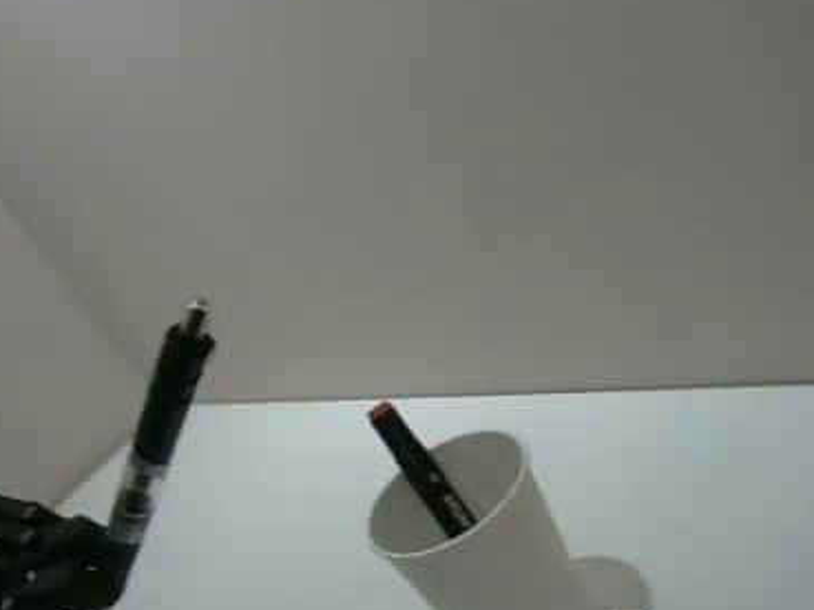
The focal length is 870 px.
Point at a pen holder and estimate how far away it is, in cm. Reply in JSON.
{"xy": [501, 580], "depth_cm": 40.1}
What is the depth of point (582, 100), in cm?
49.3
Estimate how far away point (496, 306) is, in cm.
65.5
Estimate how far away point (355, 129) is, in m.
0.62
